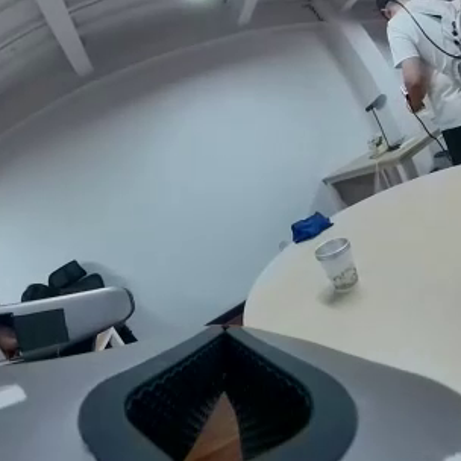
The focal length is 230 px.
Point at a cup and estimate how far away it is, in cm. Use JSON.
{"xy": [335, 266], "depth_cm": 40.3}
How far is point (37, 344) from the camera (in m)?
0.092
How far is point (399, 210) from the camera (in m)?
0.625
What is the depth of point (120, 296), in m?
0.137
